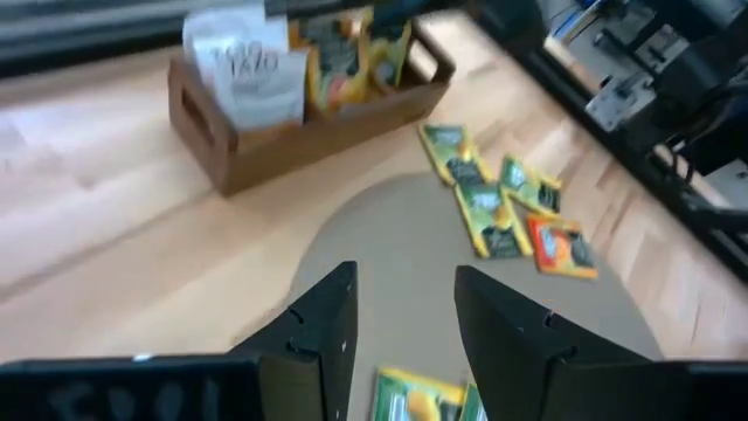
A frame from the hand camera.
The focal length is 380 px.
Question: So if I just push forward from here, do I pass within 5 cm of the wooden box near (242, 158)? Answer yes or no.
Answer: No.

